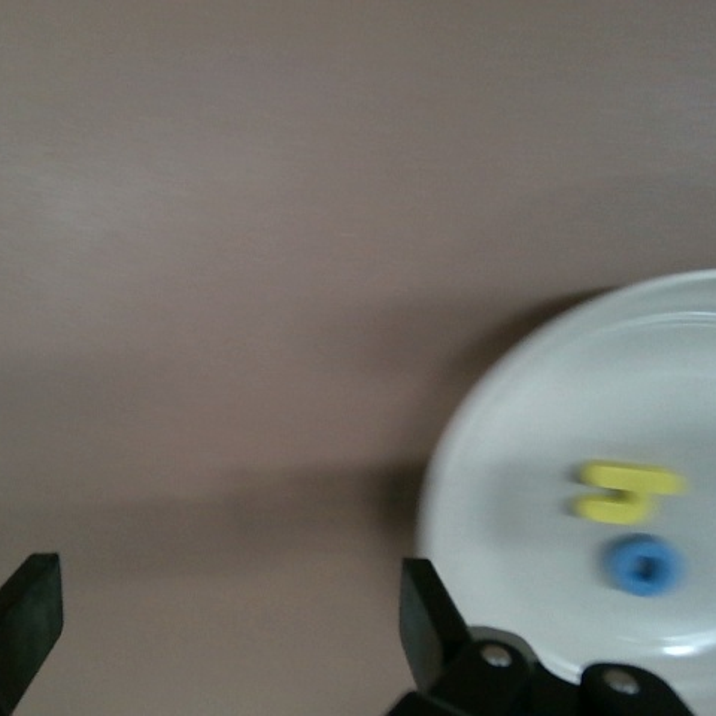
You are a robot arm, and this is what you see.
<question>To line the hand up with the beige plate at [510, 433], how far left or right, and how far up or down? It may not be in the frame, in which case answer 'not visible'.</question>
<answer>right 10.6 centimetres / up 2.3 centimetres</answer>
